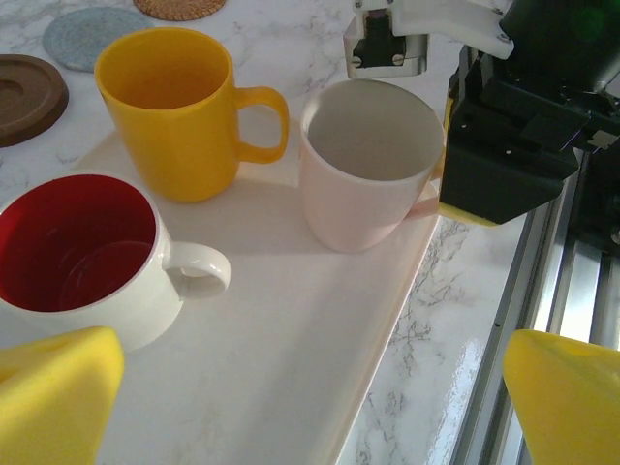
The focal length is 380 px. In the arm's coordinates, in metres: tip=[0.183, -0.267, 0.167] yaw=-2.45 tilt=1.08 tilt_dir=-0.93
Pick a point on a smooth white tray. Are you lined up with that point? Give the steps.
Smooth white tray: pixel (291, 329)
Going straight down, the gripper lands at: (288, 415)
Error right in the picture ≈ 0.000 m
Error up in the picture ≈ 0.052 m
Picture right, in the arm's axes = (cos(yaw), sin(yaw)) = (cos(-2.45), sin(-2.45)) = (-0.770, -0.638)
Picture up, in the arm's axes = (-sin(yaw), cos(yaw)) = (0.638, -0.770)
Move = error right · picture right + error up · picture up = 0.000 · (-0.770, -0.638) + 0.052 · (0.638, -0.770) = (0.033, -0.040) m
Target = tip + move = (0.183, -0.267) + (0.033, -0.040) = (0.216, -0.307) m
Length of the move = √(0.033² + (-0.040)²) = 0.052 m
Lined up (within 0.02 m)? 0.052 ≥ 0.02, so no
